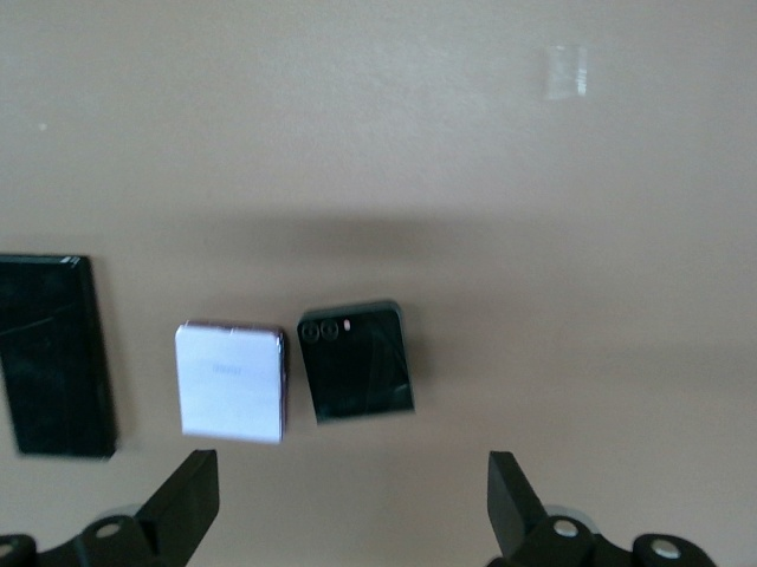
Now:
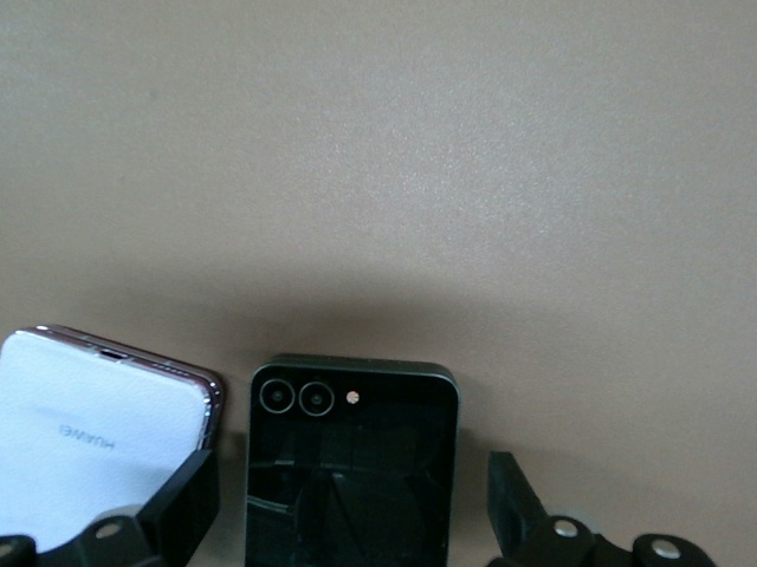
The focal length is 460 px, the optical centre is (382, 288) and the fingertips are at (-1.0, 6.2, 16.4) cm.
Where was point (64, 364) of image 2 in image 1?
[205, 338]
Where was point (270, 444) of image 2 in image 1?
[313, 357]
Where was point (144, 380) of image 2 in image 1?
[246, 337]
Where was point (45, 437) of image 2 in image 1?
[208, 373]
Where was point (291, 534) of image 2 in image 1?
[333, 393]
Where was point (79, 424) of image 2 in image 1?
[222, 363]
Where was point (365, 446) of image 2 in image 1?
[359, 349]
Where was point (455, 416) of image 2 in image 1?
[399, 329]
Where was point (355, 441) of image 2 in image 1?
[353, 347]
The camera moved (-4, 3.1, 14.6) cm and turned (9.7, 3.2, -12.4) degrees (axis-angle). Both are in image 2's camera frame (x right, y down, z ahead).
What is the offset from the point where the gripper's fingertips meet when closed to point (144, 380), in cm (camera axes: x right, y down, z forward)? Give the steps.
Same point in image 1: (246, 337)
Lens distortion: small
Corrected for the turn = (246, 337) rotated by (-9.7, -3.2, 12.4) degrees = (197, 384)
Parallax in x = 197 − 144 = 53 px
Pixels from centre = 197 − 382 = -185 px
Depth = (focal length × move right − pixels from centre × move ahead) ÷ parallax = (460 × (-4) − (-185) × 14.6) ÷ 53 = (-1840 − (-2701)) ÷ 53 = 861 ÷ 53 = 16.2 cm
Right of the camera = (x − centre x) × depth ÷ focal length = (144 − 382) × 16.2 ÷ 460 = -8.4 cm
Down from the camera = (y − centre y) × depth ÷ focal length = (380 − 288) × 16.2 ÷ 460 = 3.2 cm
Offset = (right, down, depth) − fingertips = (-8.4, 3.2, 16.2) − (-1.0, 6.2, 16.4) = (-7.4, -3.0, -0.2) cm
Would the fingertips close on that exact spot? no
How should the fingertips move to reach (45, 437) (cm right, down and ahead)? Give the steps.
Same point in image 1: (208, 373)
Lens distortion: small
Corrected for the turn = (208, 373) rotated by (-9.7, -3.2, 12.4) degrees = (146, 414)
Parallax in x = 146 − 45 = 101 px
Pixels from centre = 146 − 382 = -236 px
Depth = (focal length × move right − pixels from centre × move ahead) ÷ parallax = (460 × (-4) − (-236) × 14.6) ÷ 101 = (-1840 − (-3445.6)) ÷ 101 = 1605.6 ÷ 101 = 15.9 cm
Right of the camera ≈ -11.8 cm
Down from the camera ≈ 5.2 cm
Offset = (right, down, depth) − fingertips = (-11.8, 5.2, 15.9) − (-1.0, 6.2, 16.4) = (-10.8, -1.0, -0.5) cm
Would the fingertips close on that exact spot? no
